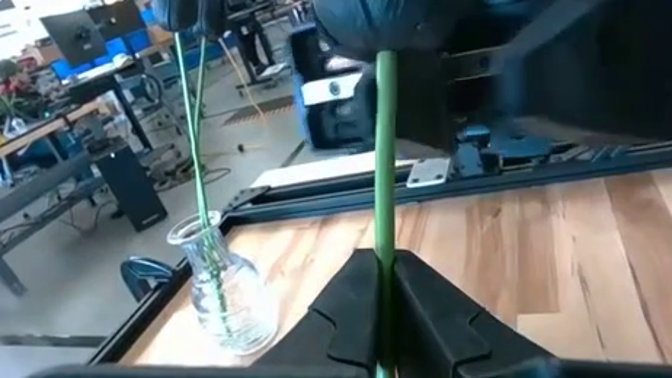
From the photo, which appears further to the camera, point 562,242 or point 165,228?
point 165,228

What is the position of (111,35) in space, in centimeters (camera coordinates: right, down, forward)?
(-213.2, -145.7, 449.5)

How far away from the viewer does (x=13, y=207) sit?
330.1 cm

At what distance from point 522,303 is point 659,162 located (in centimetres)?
24.1

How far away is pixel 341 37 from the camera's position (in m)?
0.102

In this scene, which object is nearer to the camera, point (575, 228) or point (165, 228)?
point (575, 228)

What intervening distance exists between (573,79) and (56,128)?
412.1cm

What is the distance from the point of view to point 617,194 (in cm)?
47.0

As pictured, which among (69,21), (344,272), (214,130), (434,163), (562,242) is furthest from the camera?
(214,130)

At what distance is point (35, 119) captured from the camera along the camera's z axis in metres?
3.700

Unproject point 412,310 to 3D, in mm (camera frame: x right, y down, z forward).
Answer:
(13, 20, 78)

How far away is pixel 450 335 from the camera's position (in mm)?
67

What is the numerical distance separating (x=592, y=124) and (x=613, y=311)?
1.005 ft

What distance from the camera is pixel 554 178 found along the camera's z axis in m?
0.524

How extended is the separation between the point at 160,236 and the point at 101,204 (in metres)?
1.138

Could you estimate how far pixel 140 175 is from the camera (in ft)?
10.981

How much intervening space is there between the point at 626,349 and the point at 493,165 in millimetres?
286

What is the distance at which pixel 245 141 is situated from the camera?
433.5cm

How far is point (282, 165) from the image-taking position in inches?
135.81

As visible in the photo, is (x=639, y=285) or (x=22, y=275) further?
(x=22, y=275)

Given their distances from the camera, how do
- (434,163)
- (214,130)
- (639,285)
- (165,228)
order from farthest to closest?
(214,130) > (165,228) > (434,163) > (639,285)

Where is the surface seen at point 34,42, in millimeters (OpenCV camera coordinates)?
(-2794, -1354, 4380)
